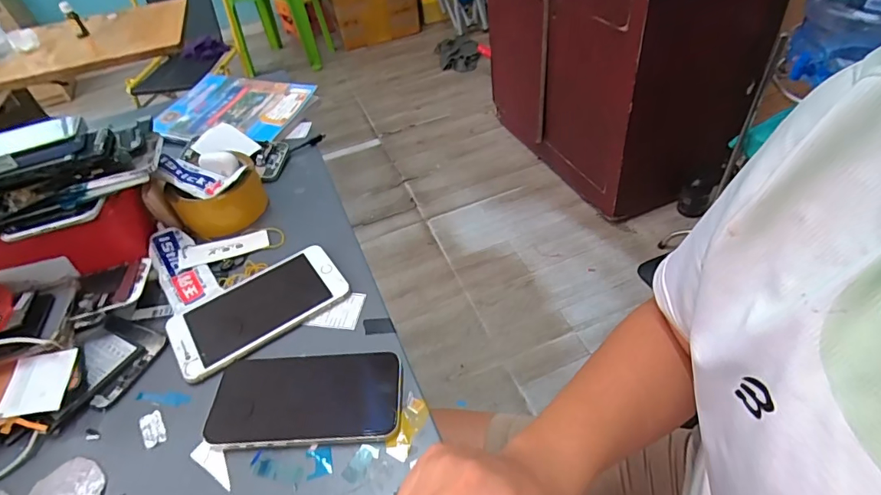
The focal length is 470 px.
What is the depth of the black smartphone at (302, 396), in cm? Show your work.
Edges: (210, 408), (401, 397)
Actual size across the view ≈ 14.9 cm
Size in the image = √((401 − 210)² + (408 − 397)²) = 191 px
Distance = focal length × actual size ÷ size in the image = 470 × 14.9 ÷ 191 = 36.7 cm
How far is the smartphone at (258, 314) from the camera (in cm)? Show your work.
Edges: (175, 356), (336, 265)
Actual size across the view ≈ 16.9 cm
Size in the image = √((336 − 175)² + (356 − 265)²) = 185 px
Distance = focal length × actual size ÷ size in the image = 470 × 16.9 ÷ 185 = 42.9 cm
